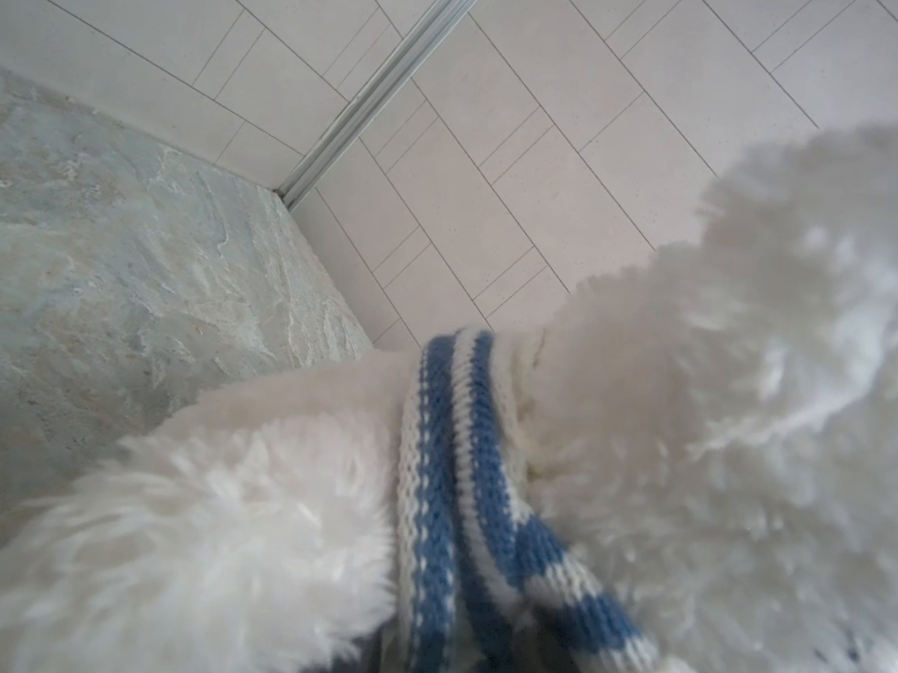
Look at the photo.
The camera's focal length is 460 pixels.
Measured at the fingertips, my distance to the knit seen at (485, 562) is 2.8 cm.
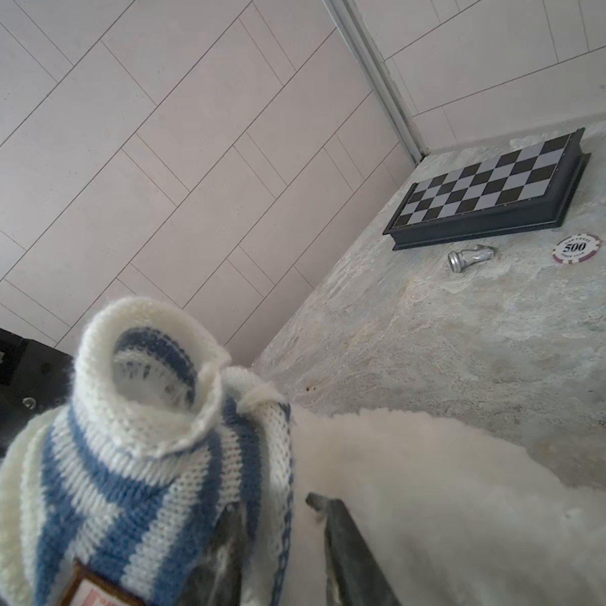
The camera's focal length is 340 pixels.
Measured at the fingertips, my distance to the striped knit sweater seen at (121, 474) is 4.2 cm.
